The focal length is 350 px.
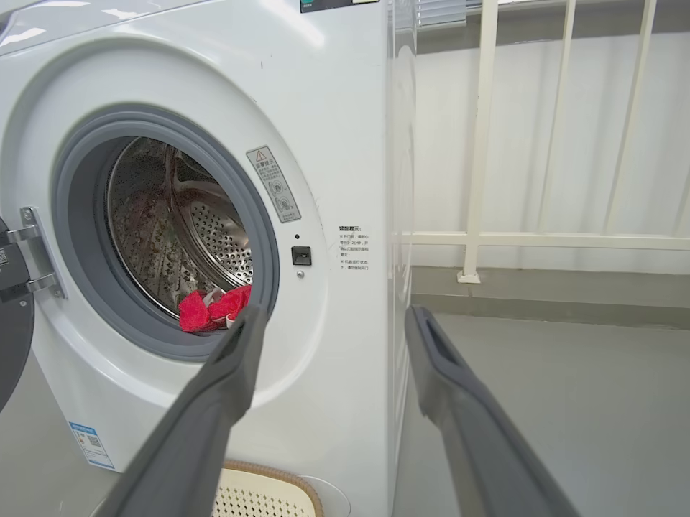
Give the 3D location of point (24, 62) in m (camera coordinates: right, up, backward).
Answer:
(-0.356, 0.220, -0.376)

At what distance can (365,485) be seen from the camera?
1.528 ft

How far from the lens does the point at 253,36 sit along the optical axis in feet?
1.037

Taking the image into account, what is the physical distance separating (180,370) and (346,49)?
460 mm

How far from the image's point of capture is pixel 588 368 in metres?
0.898

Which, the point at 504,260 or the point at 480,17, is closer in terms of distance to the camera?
the point at 480,17

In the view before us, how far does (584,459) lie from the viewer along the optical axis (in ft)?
2.112

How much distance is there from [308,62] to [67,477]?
871 millimetres

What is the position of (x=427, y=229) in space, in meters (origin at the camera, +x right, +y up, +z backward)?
(0.306, 0.107, -1.348)

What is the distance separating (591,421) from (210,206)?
3.115 feet

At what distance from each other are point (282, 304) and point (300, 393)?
0.394 feet

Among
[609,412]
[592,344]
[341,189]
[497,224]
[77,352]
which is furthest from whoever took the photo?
[497,224]

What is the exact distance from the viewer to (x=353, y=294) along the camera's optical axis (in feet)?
1.222

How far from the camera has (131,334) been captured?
0.500 m

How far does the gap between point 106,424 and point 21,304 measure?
0.828ft

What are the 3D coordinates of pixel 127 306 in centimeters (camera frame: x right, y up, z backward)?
(-33.7, -7.3, -52.4)

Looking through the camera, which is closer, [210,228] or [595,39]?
[210,228]

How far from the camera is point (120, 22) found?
34.0 cm

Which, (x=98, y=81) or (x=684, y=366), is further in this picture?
(x=684, y=366)

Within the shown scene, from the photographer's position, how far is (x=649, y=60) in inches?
41.01

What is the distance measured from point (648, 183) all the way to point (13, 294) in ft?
5.133

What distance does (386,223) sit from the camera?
1.136ft

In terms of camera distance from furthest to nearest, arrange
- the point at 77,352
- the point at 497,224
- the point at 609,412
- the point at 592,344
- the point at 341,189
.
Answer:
1. the point at 497,224
2. the point at 592,344
3. the point at 609,412
4. the point at 77,352
5. the point at 341,189
